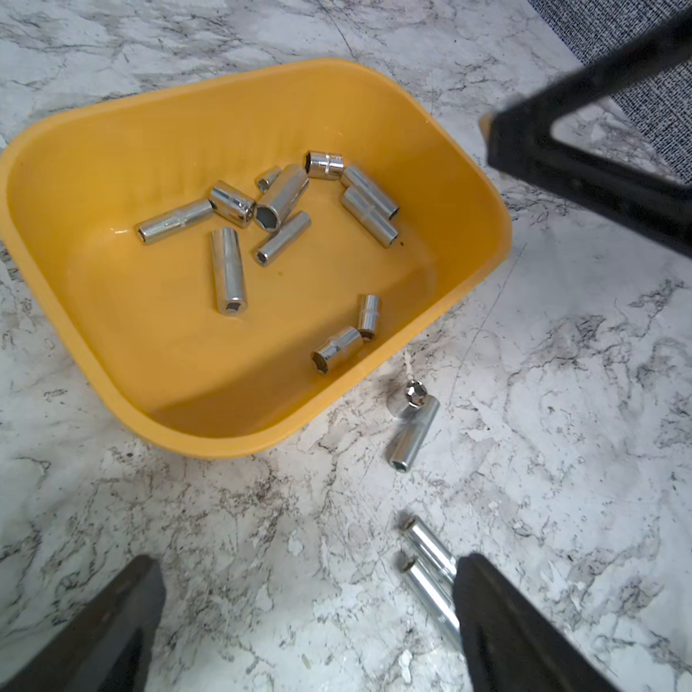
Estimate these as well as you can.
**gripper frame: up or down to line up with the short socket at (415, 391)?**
Down.

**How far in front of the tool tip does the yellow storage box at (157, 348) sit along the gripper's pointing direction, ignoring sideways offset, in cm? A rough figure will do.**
11cm.

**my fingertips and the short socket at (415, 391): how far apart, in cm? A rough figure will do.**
14cm.

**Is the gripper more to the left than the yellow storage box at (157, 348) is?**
No.

